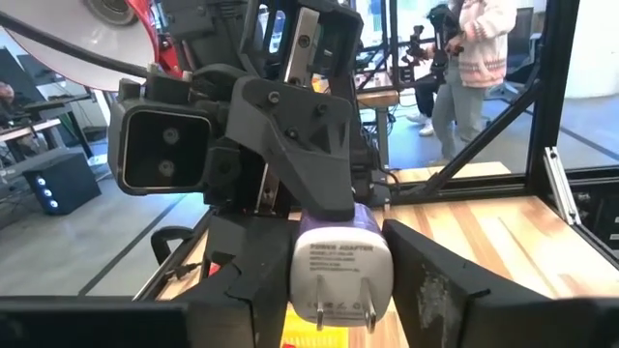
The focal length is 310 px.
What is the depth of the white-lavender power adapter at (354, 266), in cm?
8.8
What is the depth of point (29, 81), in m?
3.81
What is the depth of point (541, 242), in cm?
53.7
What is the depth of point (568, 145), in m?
2.82
